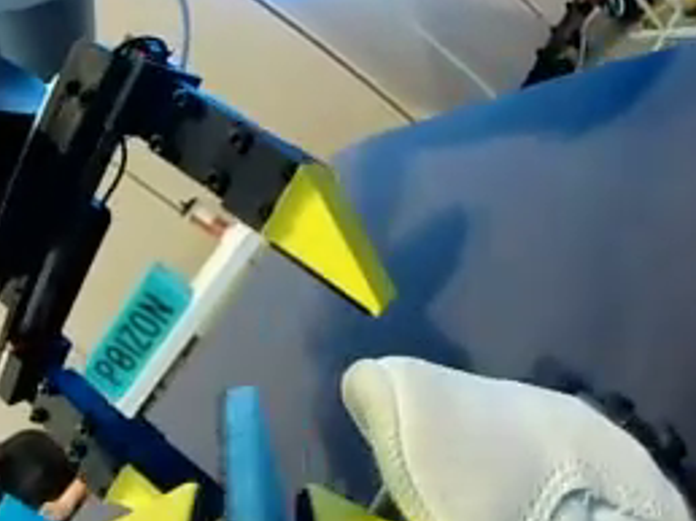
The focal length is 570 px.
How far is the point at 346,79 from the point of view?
2043mm

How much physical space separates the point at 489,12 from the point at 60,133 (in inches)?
93.76

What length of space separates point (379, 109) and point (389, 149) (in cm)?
149.1

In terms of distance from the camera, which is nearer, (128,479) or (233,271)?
(128,479)

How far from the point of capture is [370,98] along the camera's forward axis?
208.1 cm

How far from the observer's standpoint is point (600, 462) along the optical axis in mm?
93

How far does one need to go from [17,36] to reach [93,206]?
6.99 inches

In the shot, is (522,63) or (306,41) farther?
(522,63)

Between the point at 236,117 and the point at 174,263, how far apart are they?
2067mm

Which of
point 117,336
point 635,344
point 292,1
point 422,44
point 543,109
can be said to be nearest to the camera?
point 635,344

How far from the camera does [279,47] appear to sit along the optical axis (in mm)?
1948

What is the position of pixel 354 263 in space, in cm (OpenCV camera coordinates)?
(0.2, 0.1, 13.7)

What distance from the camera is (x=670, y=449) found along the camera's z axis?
15.8 centimetres

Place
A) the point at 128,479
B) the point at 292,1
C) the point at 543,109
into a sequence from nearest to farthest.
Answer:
the point at 128,479, the point at 543,109, the point at 292,1

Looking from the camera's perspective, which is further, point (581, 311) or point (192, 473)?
point (581, 311)

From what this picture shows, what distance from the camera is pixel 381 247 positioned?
0.505m

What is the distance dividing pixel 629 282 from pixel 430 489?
0.175 meters

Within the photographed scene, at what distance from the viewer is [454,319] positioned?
1.085 ft

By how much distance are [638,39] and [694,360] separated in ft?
6.974

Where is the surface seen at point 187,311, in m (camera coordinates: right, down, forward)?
(-0.472, 0.152, 1.633)

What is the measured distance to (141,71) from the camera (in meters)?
0.145

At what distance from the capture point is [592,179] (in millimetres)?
295

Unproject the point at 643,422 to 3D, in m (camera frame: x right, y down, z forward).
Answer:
(0.105, 0.055, 0.175)
